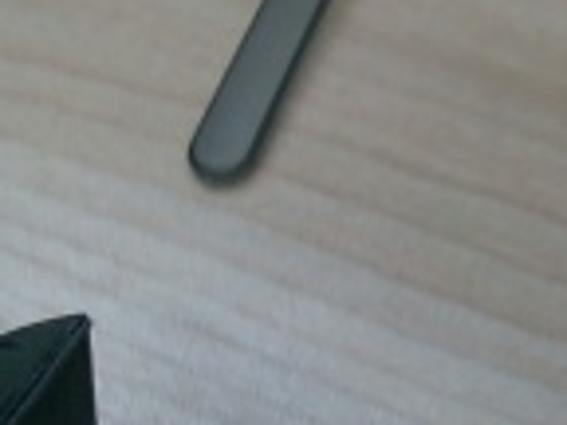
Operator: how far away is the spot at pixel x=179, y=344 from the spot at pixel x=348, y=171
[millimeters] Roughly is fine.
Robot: Close to 39 millimetres.
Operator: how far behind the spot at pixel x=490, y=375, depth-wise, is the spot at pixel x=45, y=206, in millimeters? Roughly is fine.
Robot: By about 25 millimetres.
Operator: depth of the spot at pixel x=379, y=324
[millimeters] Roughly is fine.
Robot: About 122 millimetres.
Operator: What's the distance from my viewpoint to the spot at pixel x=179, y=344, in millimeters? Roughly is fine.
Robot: Its depth is about 124 millimetres.
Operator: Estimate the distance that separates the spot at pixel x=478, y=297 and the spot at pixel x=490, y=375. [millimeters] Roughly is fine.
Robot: About 12 millimetres, straight-line.
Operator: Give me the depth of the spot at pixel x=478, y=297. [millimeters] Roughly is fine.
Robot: That's 122 millimetres.
